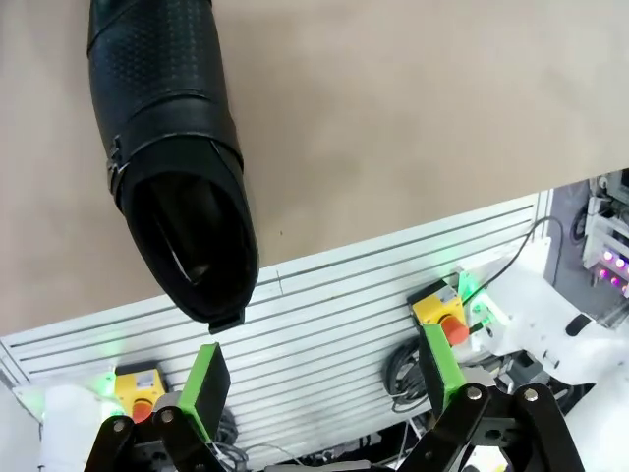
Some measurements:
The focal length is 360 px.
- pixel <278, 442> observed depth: 68 cm
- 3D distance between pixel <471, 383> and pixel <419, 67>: 26 cm
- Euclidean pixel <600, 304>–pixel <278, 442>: 343 cm
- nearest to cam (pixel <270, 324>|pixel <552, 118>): pixel <552, 118>
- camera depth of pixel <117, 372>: 48 cm
